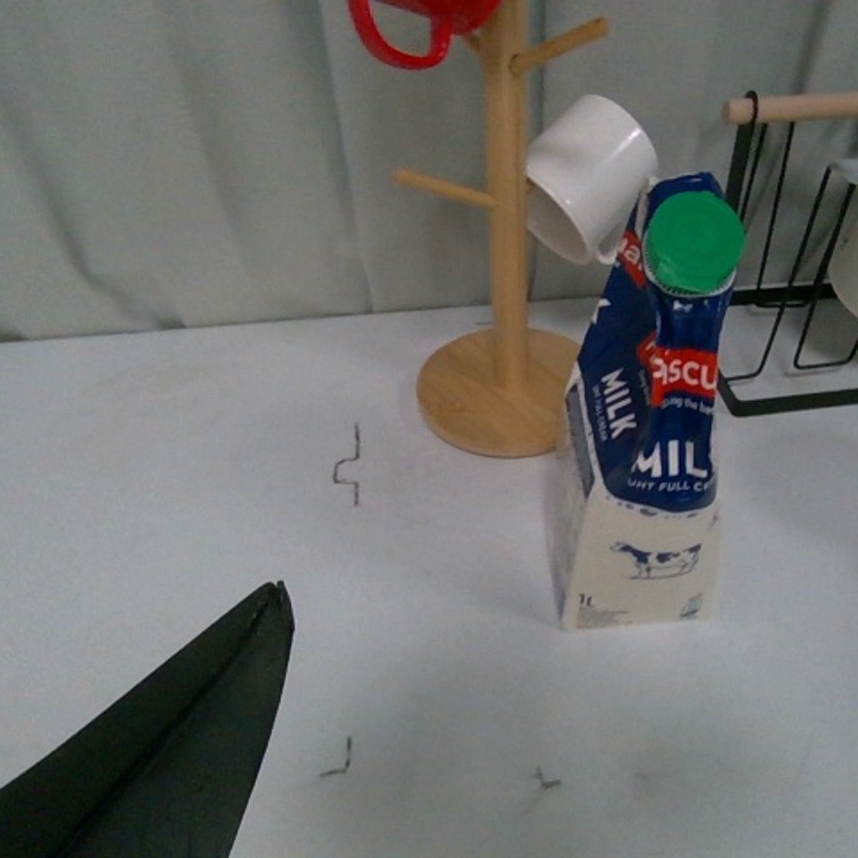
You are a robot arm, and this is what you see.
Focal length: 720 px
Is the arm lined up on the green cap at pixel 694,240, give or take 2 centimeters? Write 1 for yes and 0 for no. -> 0
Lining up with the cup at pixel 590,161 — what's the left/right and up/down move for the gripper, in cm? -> 3.7 centimeters right, 0.8 centimeters up
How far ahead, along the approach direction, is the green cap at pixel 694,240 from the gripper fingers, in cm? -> 13.9 centimeters
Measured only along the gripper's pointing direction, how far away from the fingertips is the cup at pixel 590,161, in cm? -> 32.6 centimeters
